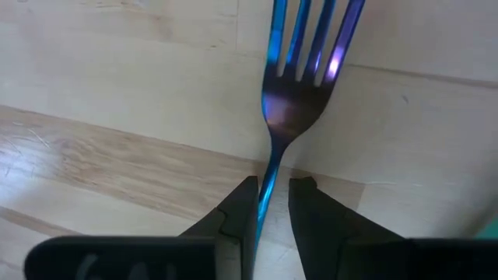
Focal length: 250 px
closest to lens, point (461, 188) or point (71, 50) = Point (461, 188).
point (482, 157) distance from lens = 87 millimeters.
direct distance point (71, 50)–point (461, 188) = 171 millimeters.
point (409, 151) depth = 92 millimeters.
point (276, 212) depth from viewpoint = 112 millimeters.
